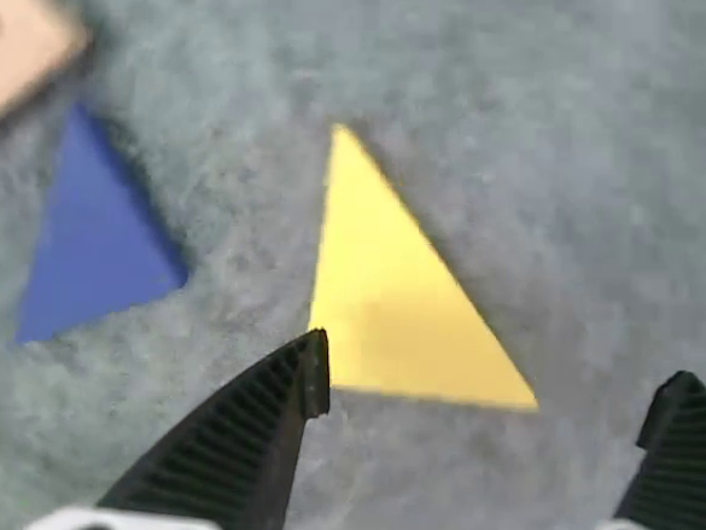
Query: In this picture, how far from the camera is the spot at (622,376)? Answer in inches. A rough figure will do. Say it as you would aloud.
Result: Seven inches
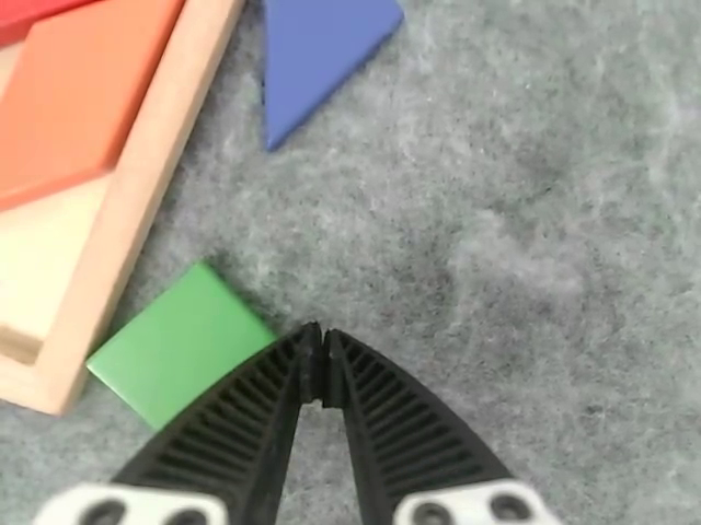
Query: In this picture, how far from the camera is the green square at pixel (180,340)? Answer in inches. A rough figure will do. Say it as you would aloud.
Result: Five inches
